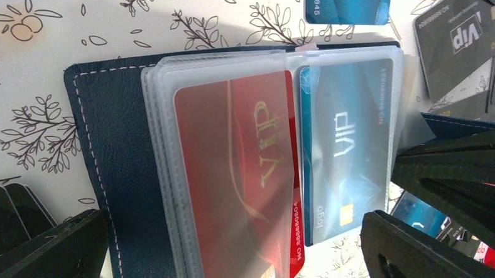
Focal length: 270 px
### If the red card at pixel (x=233, y=122) should be pushed away from the teal VIP card at pixel (x=345, y=0), do the fingers go on its right or left side in the camera image?
[a] left
[b] right
[b] right

### After the teal VIP card at pixel (x=345, y=0) and the red card at pixel (x=233, y=122) trade places, the teal VIP card at pixel (x=345, y=0) ends up on which side of where it started in the image, left or right?
[a] right
[b] left
[b] left

